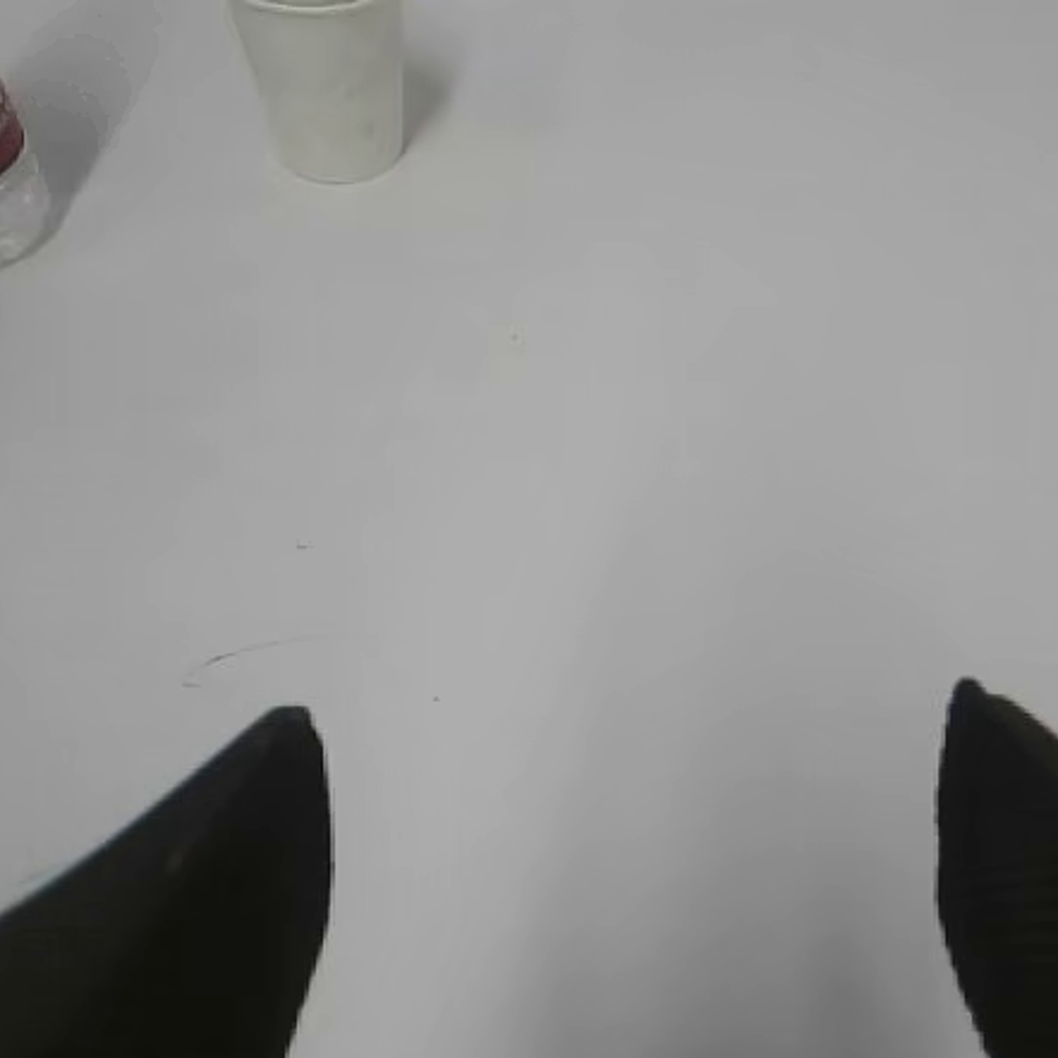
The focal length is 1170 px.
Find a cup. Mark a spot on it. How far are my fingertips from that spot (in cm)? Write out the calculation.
Where the fingertips would meet: pixel (635, 776), depth ~ 12.1 cm
Cup: pixel (324, 58), depth ~ 44.7 cm
Ahead = object depth - fingertip depth = 44.7 - 12.1 = 32.6 cm
Right of the fingertips ~ -12.1 cm
Down from the fingertips ~ -20.4 cm
Distance = sqrt(ahead**2 + right**2 + down**2) = sqrt(32.6**2 + (-12.1)**2 + (-20.4)**2) = 40.3 cm
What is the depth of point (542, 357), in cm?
45.4
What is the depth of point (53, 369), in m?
0.435
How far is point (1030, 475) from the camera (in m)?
0.434
